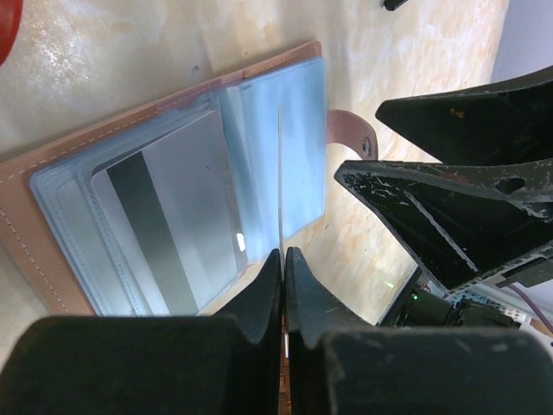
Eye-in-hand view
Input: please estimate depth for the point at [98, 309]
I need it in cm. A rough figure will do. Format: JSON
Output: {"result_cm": 13}
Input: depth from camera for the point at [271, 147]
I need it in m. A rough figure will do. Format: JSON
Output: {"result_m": 0.18}
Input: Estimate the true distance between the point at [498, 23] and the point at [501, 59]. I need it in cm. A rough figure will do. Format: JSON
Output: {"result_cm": 10}
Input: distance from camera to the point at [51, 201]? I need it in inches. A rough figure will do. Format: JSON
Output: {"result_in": 4}
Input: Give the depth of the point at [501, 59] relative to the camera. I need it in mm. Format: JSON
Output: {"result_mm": 544}
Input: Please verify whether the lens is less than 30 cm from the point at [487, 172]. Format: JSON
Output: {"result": true}
